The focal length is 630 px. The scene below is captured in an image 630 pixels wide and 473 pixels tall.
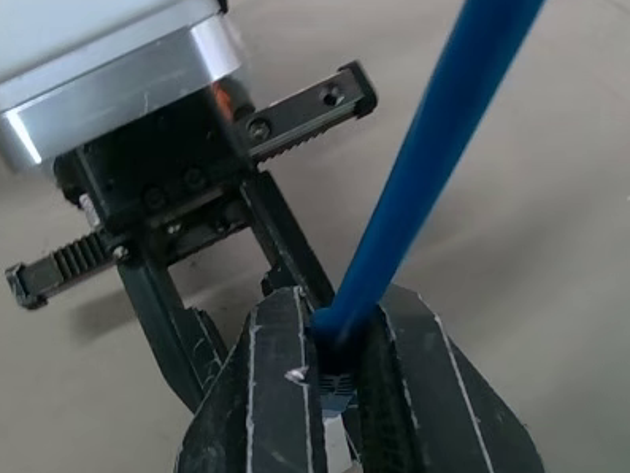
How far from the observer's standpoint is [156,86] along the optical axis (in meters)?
0.10

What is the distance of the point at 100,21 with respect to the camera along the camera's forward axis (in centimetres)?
9.3

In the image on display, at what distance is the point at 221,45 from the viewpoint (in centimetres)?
10.3

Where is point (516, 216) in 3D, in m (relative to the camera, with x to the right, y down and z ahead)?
(0.061, -0.006, 0.196)

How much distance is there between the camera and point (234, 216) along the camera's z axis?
17.1 cm

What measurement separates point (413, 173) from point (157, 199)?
0.09 metres

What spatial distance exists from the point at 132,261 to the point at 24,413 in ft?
0.19

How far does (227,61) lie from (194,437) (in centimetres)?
6.4

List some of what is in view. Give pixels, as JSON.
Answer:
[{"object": "blue cable", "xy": [468, 91]}]

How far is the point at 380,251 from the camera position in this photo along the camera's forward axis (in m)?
0.07

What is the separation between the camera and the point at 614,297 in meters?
0.18

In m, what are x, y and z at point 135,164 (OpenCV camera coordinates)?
(-0.041, -0.016, 0.140)

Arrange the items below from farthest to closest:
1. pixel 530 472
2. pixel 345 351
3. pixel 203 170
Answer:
pixel 203 170 > pixel 345 351 > pixel 530 472

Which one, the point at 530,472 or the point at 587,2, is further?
the point at 587,2

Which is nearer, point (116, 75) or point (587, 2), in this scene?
point (116, 75)

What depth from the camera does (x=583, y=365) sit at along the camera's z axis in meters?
0.17

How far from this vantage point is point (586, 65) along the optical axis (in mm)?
234

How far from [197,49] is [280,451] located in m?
0.07
